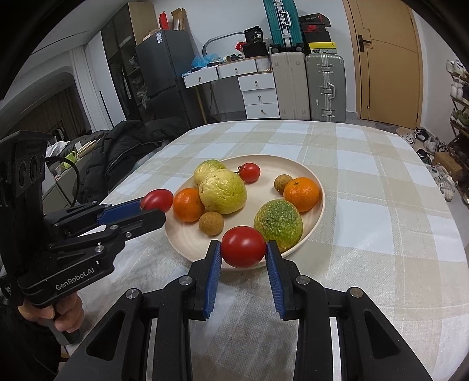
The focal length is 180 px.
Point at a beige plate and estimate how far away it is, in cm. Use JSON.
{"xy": [186, 238], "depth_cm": 21.1}
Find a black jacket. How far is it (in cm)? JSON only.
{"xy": [132, 139], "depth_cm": 70.3}
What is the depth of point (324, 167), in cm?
28.4
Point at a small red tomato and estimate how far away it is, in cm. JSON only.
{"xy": [243, 245], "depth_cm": 11.4}
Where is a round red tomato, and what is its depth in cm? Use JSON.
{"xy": [249, 171], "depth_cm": 26.7}
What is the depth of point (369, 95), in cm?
142.6
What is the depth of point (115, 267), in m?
0.200
